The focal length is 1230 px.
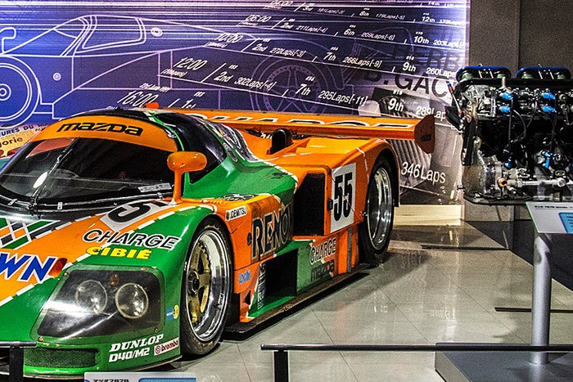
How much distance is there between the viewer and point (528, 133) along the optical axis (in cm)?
673

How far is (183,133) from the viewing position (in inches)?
299

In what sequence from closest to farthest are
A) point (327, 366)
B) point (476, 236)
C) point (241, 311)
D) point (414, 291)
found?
point (327, 366)
point (241, 311)
point (414, 291)
point (476, 236)

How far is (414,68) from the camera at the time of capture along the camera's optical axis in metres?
12.2

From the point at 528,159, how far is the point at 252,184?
178 cm

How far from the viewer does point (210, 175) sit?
24.7 ft

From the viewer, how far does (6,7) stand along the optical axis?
38.7 feet

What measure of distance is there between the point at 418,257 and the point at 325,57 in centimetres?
295

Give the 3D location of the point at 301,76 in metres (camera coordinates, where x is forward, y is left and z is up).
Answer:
(12.12, -0.15, 1.12)

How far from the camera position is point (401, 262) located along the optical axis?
9.68m

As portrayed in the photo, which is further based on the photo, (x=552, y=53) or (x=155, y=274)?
(x=552, y=53)

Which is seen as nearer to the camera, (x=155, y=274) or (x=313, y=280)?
(x=155, y=274)

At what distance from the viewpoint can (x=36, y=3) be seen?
1183cm

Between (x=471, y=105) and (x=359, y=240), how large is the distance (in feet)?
8.21

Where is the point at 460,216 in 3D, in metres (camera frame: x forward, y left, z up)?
(12.28, -1.71, -0.25)

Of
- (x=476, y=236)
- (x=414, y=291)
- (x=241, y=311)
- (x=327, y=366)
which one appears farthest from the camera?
(x=476, y=236)

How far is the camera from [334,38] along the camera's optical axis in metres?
12.1

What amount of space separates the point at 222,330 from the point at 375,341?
38.1 inches

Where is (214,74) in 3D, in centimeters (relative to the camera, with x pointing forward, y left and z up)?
(1203, 71, 114)

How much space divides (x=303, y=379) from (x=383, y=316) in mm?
2686

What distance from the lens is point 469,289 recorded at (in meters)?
8.69

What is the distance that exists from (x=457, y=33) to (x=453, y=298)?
449cm

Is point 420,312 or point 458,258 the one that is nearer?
point 420,312
